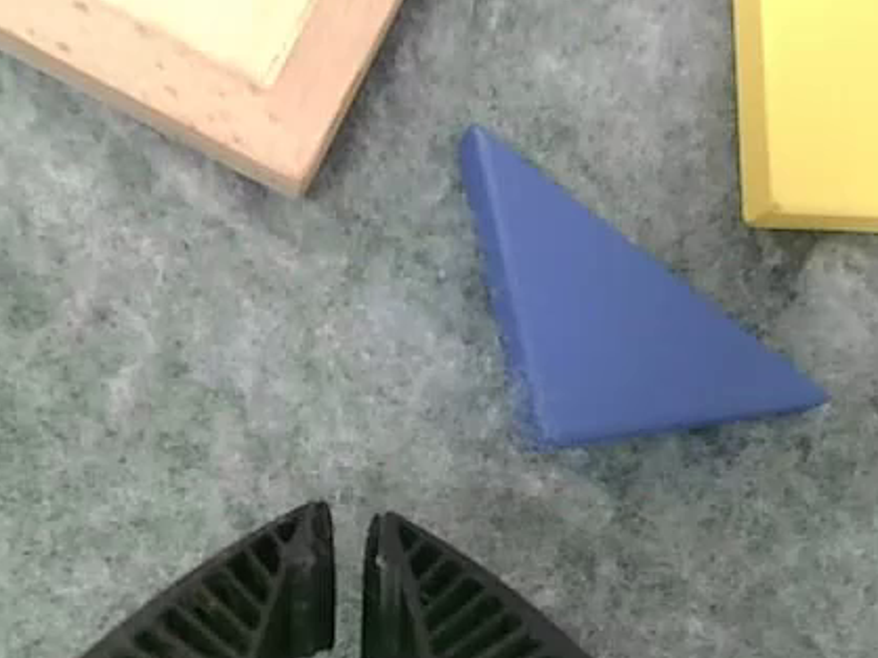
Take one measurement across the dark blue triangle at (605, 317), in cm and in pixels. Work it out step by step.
True size ≈ 3.2 cm
Endpoints: (525, 423), (652, 256)
Size in pixels = sqrt((652 - 525)^2 + (423 - 256)^2) = 210 px
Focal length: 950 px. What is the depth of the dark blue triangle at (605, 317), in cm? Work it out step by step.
Depth = focal length * true size / size in pixels = 950 * 3.2 / 210 = 14.5 cm
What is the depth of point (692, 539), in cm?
15.0
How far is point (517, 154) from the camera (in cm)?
15.1
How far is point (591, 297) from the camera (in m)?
0.141
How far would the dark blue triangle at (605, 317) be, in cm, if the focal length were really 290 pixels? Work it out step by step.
Depth = focal length * true size / size in pixels = 290 * 3.2 / 210 = 4.4 cm
